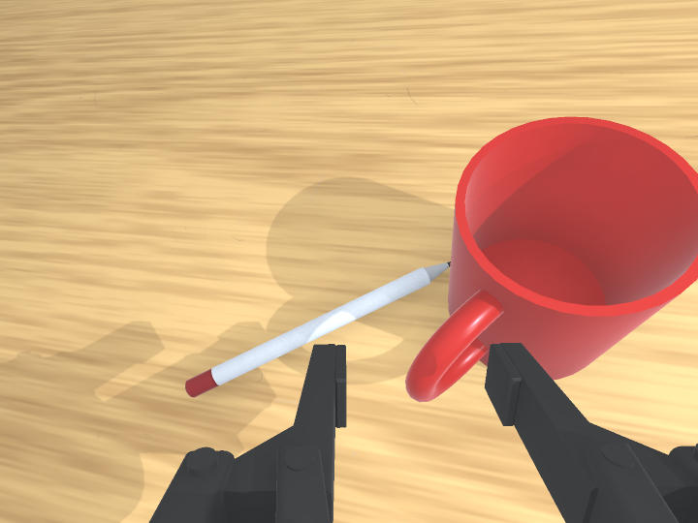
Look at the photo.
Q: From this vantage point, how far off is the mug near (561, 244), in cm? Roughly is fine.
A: 20
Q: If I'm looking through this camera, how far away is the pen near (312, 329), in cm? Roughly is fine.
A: 20
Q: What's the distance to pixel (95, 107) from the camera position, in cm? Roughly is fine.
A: 32
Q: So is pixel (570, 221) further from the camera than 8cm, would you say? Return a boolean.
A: true
